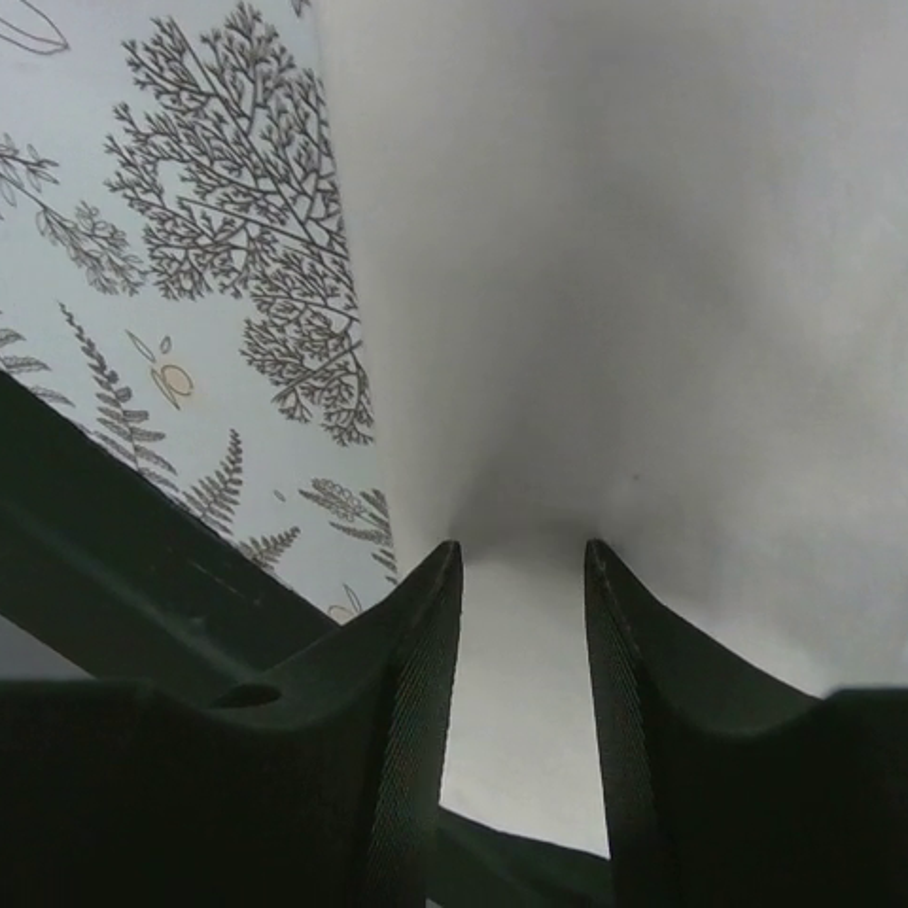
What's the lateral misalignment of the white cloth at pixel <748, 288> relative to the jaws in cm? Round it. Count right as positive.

3

